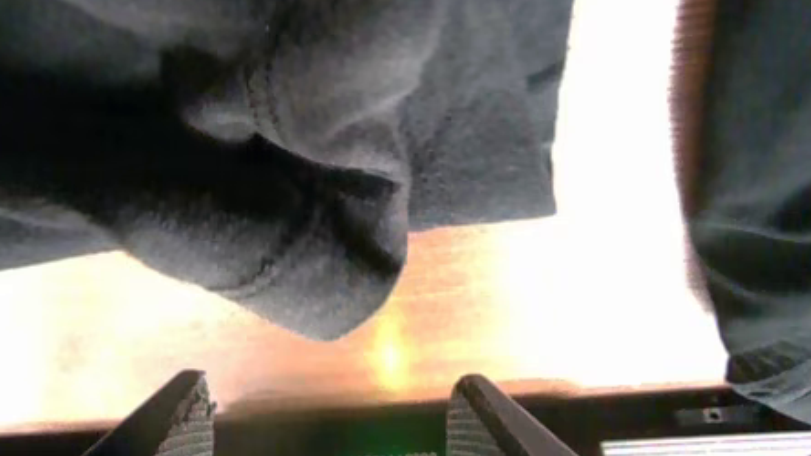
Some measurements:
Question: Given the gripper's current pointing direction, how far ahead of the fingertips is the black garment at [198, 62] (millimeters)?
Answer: approx. 25 millimeters

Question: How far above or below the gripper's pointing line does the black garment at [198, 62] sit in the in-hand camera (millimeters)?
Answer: up: 49 millimeters

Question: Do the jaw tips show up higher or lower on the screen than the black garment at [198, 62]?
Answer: lower

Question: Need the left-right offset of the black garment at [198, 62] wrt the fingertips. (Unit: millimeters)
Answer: left: 21 millimeters

